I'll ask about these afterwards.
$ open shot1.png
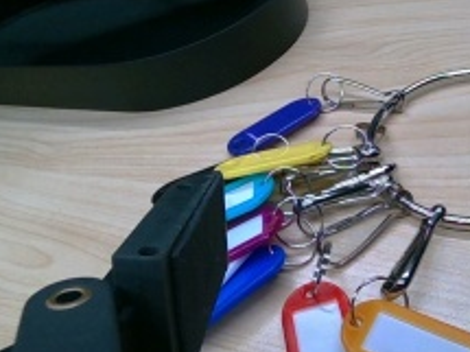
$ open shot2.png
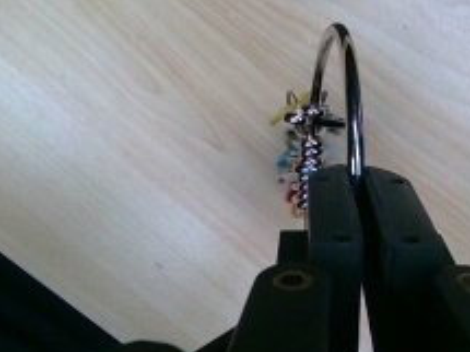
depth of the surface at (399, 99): 27.2 centimetres
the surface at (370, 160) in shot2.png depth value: 27.9 centimetres
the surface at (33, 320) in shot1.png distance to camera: 6.5 centimetres
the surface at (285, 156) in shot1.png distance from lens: 17.8 centimetres
